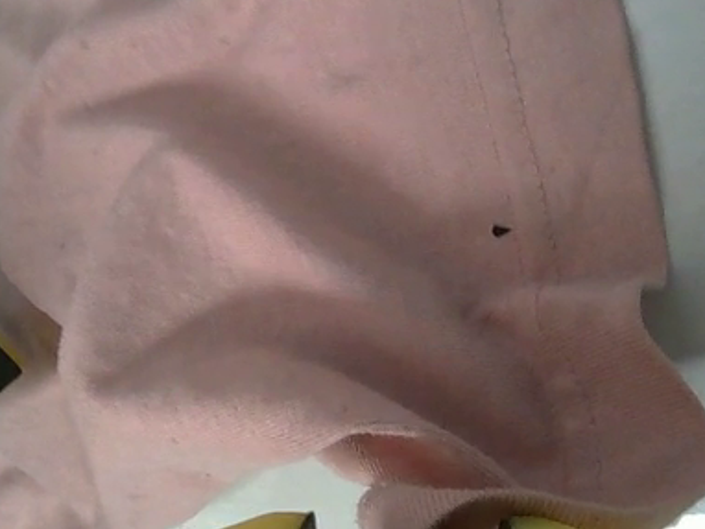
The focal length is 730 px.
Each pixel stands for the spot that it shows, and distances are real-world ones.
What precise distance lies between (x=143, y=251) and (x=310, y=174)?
0.126 feet

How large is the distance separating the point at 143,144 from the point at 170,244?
26 millimetres

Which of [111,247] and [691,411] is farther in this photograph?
[111,247]

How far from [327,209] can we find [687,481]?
81 mm

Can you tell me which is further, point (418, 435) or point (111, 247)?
point (111, 247)

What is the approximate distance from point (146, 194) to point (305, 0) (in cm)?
5.1

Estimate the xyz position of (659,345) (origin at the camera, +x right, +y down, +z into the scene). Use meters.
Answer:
(0.051, 0.014, 0.118)

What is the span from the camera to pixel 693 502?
0.353 feet

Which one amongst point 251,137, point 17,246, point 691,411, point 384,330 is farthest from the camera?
point 17,246

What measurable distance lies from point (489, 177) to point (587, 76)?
0.024m

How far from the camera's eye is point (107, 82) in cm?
17.4

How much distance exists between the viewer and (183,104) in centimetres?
16.4

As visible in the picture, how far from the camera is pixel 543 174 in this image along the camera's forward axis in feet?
0.405

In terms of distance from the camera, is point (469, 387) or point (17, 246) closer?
point (469, 387)

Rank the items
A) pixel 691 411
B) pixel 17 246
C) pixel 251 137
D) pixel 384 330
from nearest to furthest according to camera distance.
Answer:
1. pixel 691 411
2. pixel 384 330
3. pixel 251 137
4. pixel 17 246

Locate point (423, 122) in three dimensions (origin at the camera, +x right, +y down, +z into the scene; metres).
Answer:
(0.013, -0.027, 0.136)

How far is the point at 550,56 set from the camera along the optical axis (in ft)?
0.389

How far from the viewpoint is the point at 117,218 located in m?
0.158

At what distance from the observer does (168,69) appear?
0.169m

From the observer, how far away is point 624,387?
0.118m

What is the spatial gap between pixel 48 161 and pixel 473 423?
0.414 ft

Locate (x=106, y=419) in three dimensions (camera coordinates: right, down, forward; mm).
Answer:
(-50, 32, 150)

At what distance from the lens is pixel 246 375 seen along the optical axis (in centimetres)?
13.5
